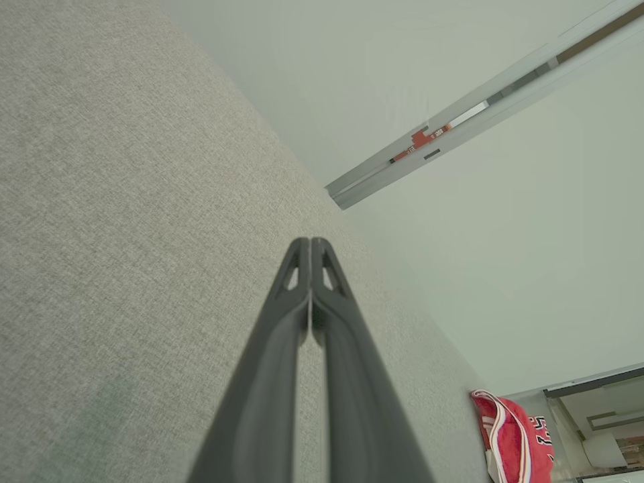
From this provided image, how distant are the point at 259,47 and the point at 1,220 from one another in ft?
2.001

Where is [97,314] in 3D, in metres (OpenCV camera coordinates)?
(-0.111, 0.037, 0.155)

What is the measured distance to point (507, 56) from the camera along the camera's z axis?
23.14 inches

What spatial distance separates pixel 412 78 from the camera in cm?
62.7

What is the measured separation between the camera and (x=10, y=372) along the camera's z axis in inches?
4.81

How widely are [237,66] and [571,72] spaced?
2.044 feet

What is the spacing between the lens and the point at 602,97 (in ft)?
1.980

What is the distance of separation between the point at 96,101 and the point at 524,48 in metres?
0.680

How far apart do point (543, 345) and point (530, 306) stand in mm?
177

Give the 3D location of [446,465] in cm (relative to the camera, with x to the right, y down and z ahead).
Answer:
(13.7, 24.6, 36.9)

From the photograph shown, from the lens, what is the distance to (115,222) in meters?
0.180

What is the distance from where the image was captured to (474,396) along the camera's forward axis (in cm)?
53.7

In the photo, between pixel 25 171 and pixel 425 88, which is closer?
pixel 25 171

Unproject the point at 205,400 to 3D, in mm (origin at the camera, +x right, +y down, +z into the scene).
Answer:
(-65, 90, 182)

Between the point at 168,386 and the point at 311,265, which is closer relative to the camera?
the point at 311,265

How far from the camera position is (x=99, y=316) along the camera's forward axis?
15.6cm

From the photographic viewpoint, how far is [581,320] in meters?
0.922

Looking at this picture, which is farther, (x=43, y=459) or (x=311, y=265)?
(x=43, y=459)

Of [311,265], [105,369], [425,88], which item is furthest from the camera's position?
[425,88]

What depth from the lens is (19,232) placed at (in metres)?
0.141

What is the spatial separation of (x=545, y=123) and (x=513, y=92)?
89 millimetres

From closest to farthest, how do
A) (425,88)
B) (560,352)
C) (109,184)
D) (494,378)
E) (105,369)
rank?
1. (105,369)
2. (109,184)
3. (425,88)
4. (560,352)
5. (494,378)

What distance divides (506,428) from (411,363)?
23.7 centimetres
